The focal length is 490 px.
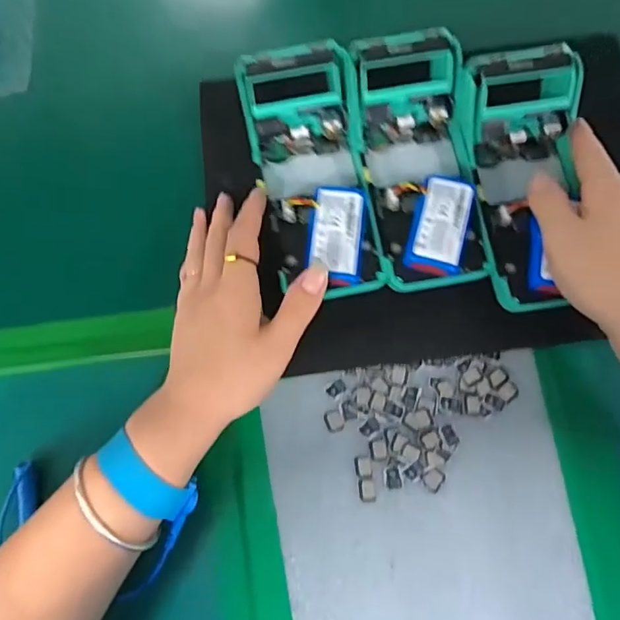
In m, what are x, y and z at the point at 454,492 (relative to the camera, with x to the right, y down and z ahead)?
(0.097, 0.122, 0.328)

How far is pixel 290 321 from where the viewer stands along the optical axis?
0.293 metres

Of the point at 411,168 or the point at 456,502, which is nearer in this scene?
the point at 456,502

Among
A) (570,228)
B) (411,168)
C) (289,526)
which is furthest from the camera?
(411,168)

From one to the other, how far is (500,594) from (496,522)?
0.042m

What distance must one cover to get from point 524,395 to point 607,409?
0.197ft

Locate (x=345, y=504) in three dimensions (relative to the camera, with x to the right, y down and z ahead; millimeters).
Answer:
(24, 131, 329)

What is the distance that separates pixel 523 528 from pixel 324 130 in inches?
12.01

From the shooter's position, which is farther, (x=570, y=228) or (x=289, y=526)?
(x=289, y=526)

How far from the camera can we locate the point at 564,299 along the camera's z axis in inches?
11.97

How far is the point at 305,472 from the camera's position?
33.4 cm

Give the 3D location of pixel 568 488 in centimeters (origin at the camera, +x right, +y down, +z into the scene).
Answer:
(17.3, 12.0, 32.8)

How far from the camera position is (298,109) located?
13.42 inches

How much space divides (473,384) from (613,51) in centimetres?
29.6

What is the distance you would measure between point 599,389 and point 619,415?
0.021 m

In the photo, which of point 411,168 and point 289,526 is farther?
point 411,168

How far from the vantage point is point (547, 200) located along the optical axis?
307mm

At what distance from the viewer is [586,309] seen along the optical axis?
297mm

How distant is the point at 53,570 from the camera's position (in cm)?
26.0

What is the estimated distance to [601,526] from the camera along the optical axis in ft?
1.059

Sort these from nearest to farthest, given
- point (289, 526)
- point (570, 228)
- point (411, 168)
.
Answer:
1. point (570, 228)
2. point (289, 526)
3. point (411, 168)

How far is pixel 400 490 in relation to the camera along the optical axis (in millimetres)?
330

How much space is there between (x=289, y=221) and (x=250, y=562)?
0.233 metres
